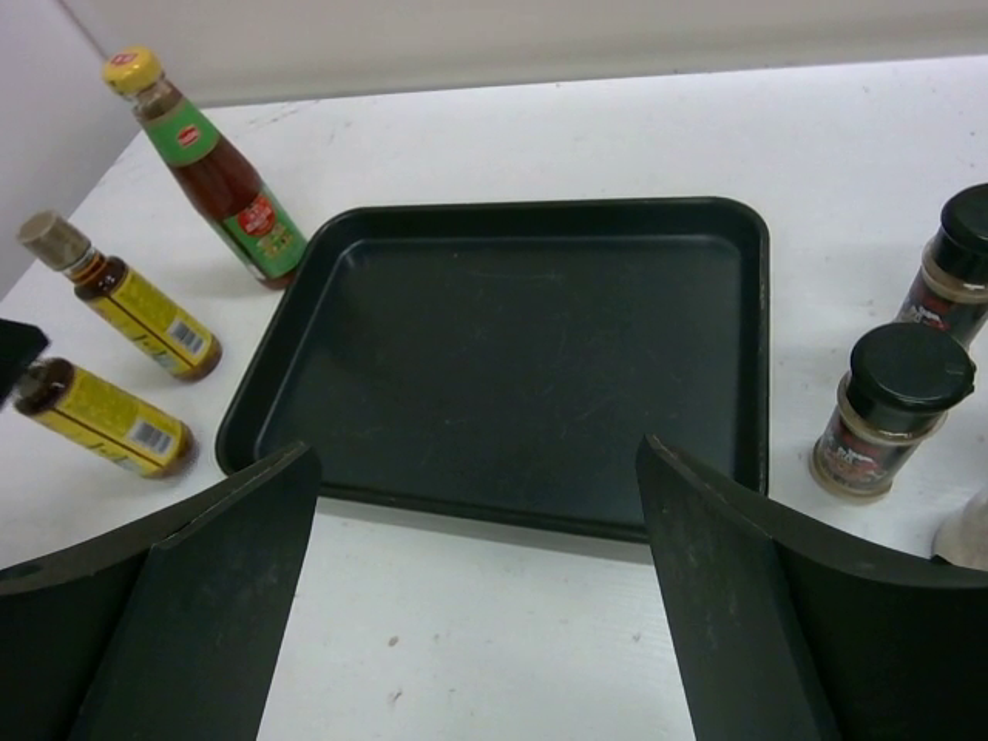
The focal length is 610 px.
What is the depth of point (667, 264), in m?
0.416
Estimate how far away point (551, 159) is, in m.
0.503
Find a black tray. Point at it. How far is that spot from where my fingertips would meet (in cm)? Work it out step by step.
Where the fingertips would meet: at (476, 454), depth ≈ 14.9 cm
Black tray: at (474, 362), depth ≈ 41.3 cm
Ahead = object depth − fingertip depth = 41.3 − 14.9 = 26.4 cm
Right of the fingertips ≈ -1.0 cm
Down from the fingertips ≈ -2.9 cm
Total distance = √(ahead² + right² + down²) = √(26.4² + (-1.0)² + (-2.9)²) = 26.6 cm
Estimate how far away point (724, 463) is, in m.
0.333
